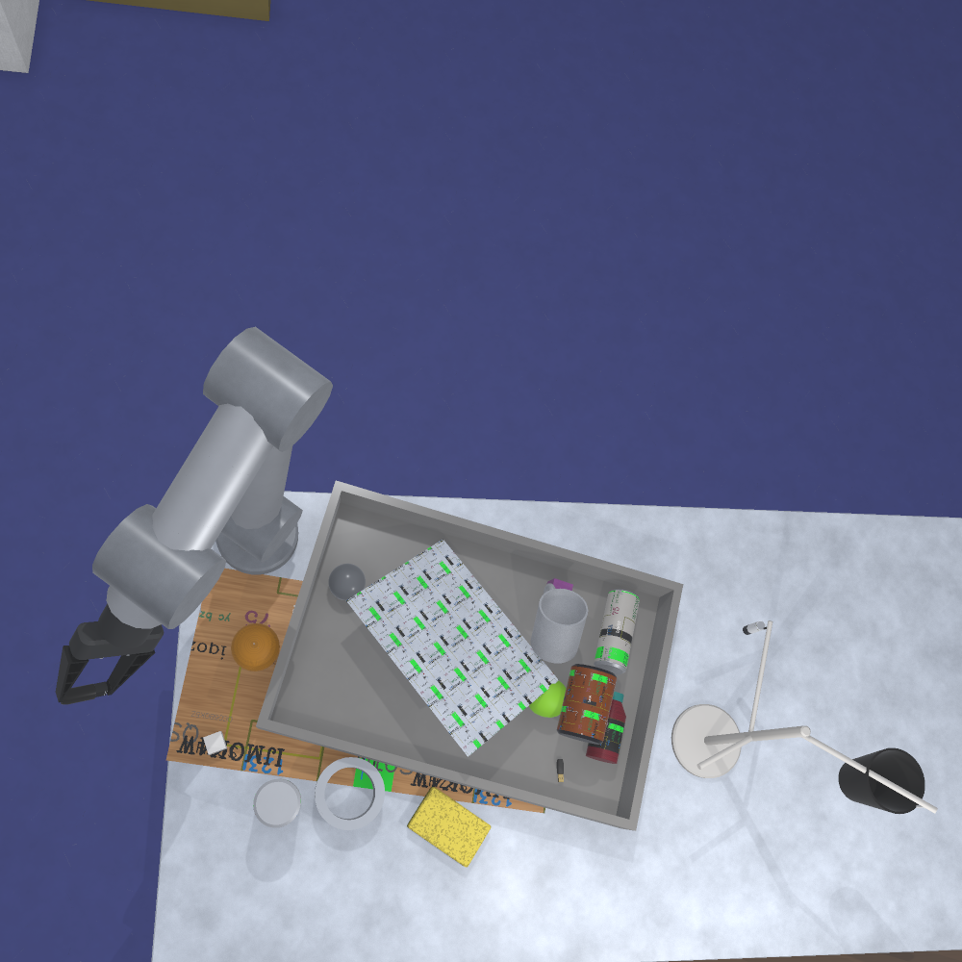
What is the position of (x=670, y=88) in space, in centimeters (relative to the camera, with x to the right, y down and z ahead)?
(58.1, -120.3, 299.2)

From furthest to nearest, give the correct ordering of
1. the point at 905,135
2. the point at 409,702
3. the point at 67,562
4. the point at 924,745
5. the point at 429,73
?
the point at 905,135 > the point at 429,73 > the point at 67,562 > the point at 924,745 > the point at 409,702

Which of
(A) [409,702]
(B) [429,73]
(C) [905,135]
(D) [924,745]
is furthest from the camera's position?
(C) [905,135]

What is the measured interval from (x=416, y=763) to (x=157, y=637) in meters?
0.460

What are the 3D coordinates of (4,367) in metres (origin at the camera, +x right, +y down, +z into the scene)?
(-1.170, -0.280, 2.401)

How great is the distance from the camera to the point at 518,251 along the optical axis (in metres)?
2.737

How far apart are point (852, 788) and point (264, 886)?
33.85 inches

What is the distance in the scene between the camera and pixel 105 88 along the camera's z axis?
2.669 meters

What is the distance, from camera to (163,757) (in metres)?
2.205

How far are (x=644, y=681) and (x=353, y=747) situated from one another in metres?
0.499

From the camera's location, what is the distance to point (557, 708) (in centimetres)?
154.8

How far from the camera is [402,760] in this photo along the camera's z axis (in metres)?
1.473

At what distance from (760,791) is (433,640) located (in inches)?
24.11

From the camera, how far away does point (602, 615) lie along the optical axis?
5.466ft

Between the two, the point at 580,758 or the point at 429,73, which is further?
the point at 429,73

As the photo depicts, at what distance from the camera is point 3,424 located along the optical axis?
92.91 inches

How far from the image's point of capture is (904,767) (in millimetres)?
1317

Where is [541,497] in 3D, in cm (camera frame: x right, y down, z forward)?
(15.6, 4.4, 253.6)

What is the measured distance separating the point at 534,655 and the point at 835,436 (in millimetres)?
1531

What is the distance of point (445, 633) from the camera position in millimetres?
1532

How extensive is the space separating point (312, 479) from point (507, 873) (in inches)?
47.38

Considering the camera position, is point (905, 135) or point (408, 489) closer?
point (408, 489)
